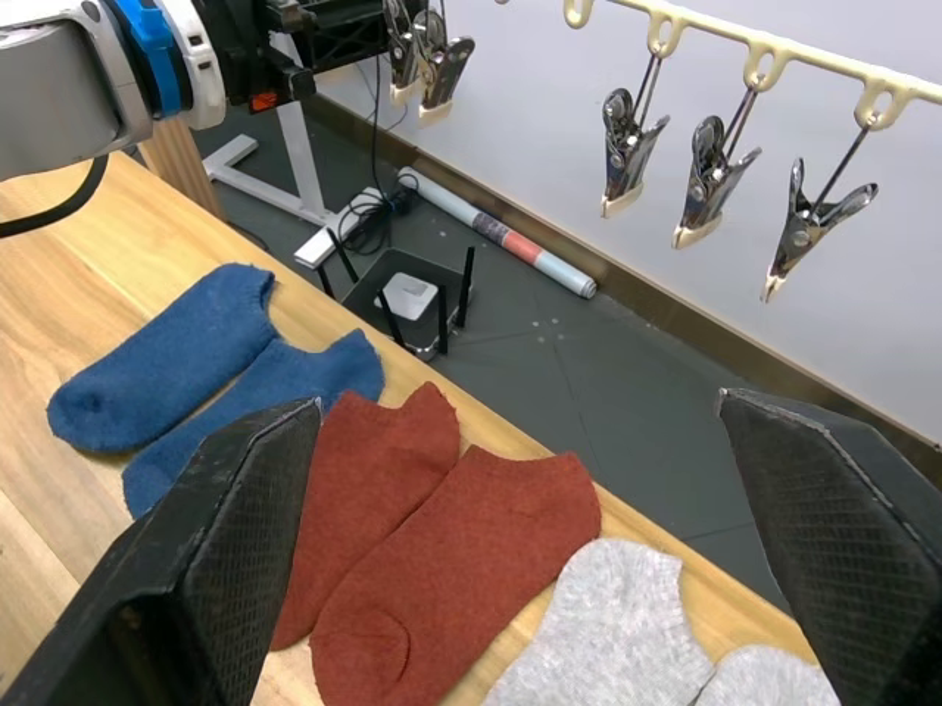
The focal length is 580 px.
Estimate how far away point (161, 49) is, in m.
0.23
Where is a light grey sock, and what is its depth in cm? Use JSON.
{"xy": [613, 643], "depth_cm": 29.9}
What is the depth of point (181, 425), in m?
0.37
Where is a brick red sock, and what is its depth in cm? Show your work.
Position in the image: (409, 618)
Edges: (398, 530), (501, 629)
Span in the image = sqrt((501 - 398)**2 + (629 - 530)**2) = 143 px
Actual span ~ 7.9 cm
Depth = focal length * actual span / span in the image = 580 * 7.9 / 143 = 32.0 cm
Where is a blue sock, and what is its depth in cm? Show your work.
Position in the image: (168, 368)
Edges: (69, 443), (271, 287)
Span in the image = sqrt((271 - 69)**2 + (443 - 287)**2) = 255 px
Actual span ~ 17.3 cm
Depth = focal length * actual span / span in the image = 580 * 17.3 / 255 = 39.3 cm
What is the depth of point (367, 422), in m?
0.38
